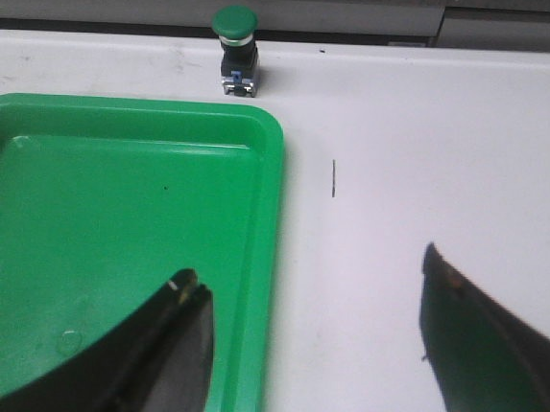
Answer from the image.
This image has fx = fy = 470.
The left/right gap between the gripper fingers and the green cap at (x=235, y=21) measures 6.2 cm to the left.
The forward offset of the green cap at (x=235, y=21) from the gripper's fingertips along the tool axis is 31.0 cm.
